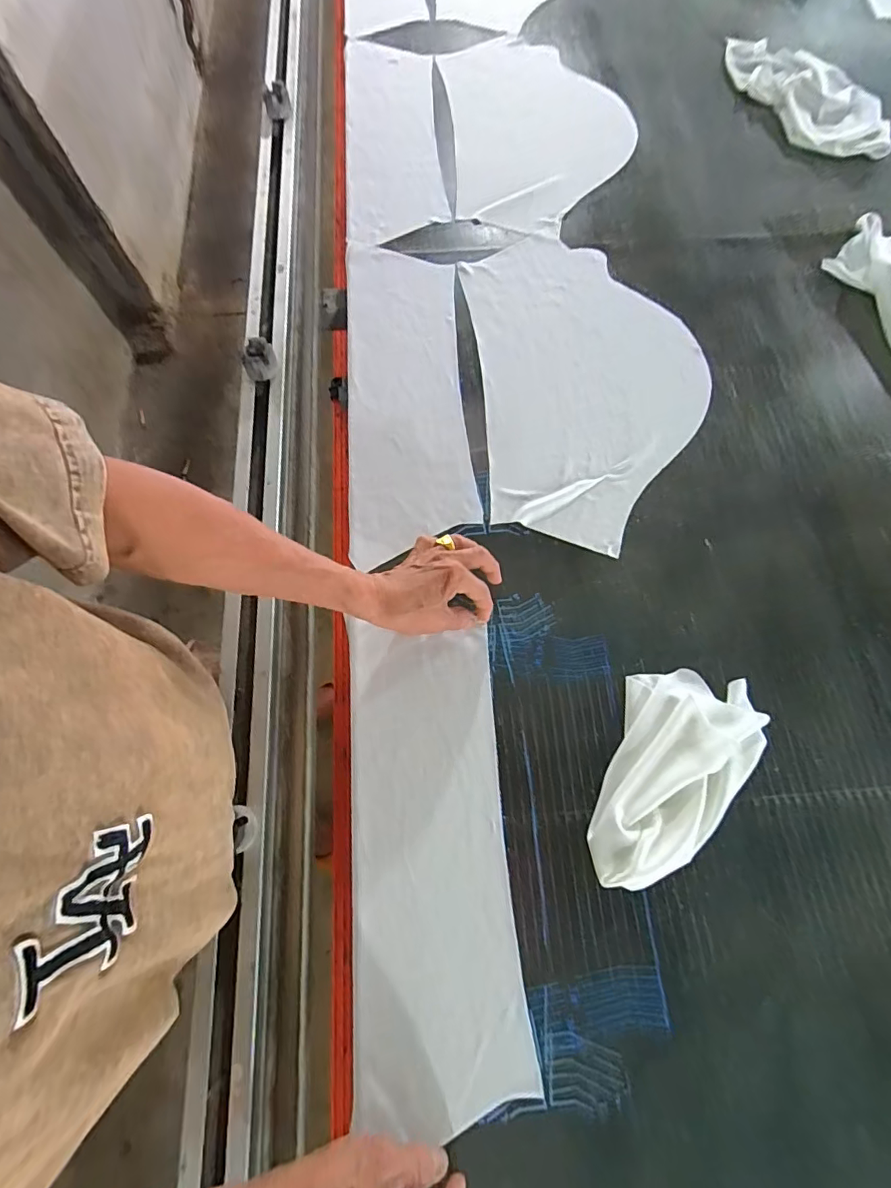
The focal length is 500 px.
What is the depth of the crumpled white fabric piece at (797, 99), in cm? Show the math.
Edge pixels: (723, 59), (890, 146)
Actual span: about 33.3 cm
Span in pixels = sqrt((890 - 723)^2 + (146 - 59)^2) = 188 px
Distance = focal length * actual span / span in pixels = 500 * 33.3 / 188 = 88.6 cm
